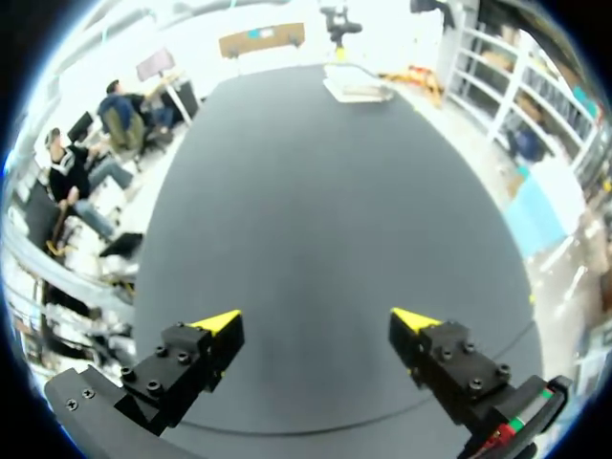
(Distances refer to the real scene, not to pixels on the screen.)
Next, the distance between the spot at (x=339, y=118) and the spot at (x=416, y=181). ~24.3 centimetres
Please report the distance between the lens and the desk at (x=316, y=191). About 31.1 centimetres from the camera.
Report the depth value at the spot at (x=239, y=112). Its depth is about 46.9 centimetres.
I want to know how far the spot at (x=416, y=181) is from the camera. Roughly 32.3 centimetres.
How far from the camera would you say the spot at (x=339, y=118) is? About 42.3 centimetres.
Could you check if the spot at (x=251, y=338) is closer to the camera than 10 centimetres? no
